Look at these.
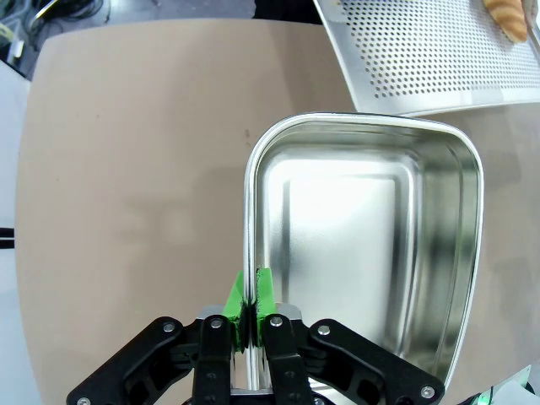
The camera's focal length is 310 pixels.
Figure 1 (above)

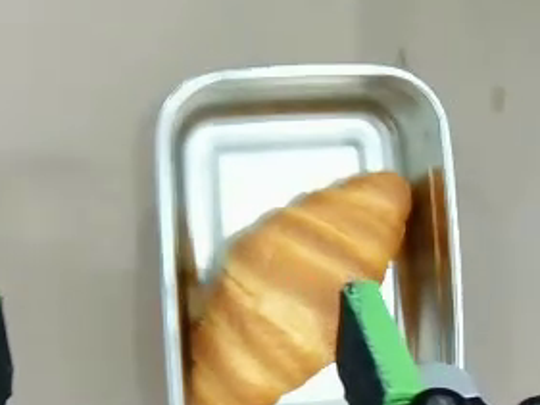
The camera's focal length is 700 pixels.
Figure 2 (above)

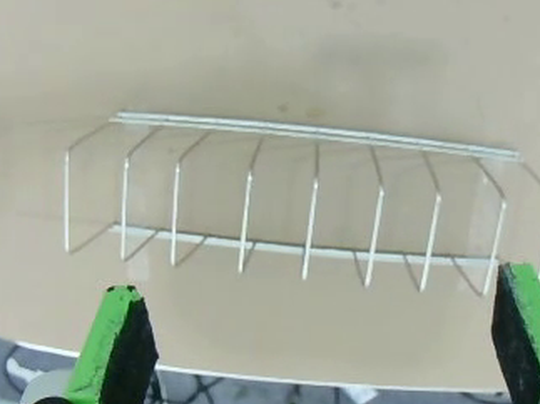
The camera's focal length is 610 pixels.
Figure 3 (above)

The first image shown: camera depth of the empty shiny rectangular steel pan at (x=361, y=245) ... 22 centimetres
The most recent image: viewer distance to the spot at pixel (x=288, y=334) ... 48 centimetres
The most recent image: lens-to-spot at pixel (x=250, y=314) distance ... 48 centimetres
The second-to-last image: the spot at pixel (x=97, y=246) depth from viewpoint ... 34 centimetres
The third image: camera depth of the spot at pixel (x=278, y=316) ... 48 centimetres
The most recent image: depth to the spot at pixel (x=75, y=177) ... 46 centimetres
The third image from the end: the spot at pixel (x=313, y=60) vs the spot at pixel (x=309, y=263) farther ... the spot at pixel (x=313, y=60)
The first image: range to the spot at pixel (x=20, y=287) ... 30 centimetres
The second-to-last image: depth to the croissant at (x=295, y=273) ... 30 centimetres
